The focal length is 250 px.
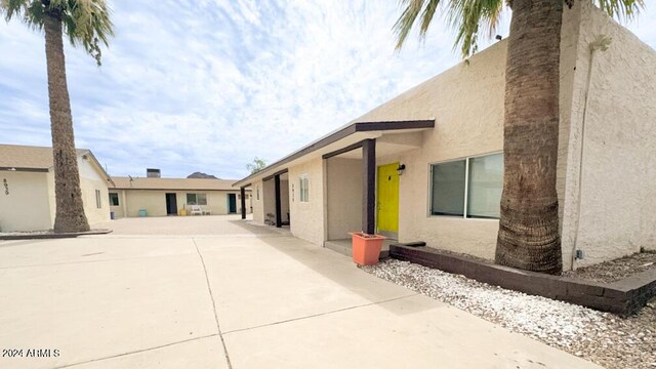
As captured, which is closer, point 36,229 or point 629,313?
point 629,313

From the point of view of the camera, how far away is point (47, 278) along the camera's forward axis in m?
4.95

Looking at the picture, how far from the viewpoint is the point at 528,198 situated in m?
3.84

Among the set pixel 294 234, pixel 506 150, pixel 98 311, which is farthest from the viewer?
pixel 294 234

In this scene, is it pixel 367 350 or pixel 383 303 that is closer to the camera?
pixel 367 350

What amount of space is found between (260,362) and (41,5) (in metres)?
15.8

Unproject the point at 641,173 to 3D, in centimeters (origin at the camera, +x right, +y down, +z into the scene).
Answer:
(654, -22, 526)

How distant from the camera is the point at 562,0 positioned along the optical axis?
3773 millimetres

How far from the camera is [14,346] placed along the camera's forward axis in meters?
2.64

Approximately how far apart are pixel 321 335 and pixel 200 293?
2.39m

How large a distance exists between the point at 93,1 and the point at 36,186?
9.66 m

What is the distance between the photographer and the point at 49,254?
283 inches

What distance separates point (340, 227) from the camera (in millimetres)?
8375

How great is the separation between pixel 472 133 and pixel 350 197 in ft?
13.9

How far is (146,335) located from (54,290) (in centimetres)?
295

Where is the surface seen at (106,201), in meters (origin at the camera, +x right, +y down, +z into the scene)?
(-16.98, 1.29, 19.27)

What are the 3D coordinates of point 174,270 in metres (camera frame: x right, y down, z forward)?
(-3.35, 1.87, 5.50)

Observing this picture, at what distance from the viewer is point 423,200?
21.0ft

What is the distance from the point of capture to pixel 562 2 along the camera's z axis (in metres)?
3.79

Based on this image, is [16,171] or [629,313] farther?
[16,171]

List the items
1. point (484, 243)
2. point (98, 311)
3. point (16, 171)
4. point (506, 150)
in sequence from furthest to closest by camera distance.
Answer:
point (16, 171), point (484, 243), point (506, 150), point (98, 311)

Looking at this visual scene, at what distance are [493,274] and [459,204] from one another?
184 centimetres

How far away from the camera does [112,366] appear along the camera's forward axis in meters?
2.33
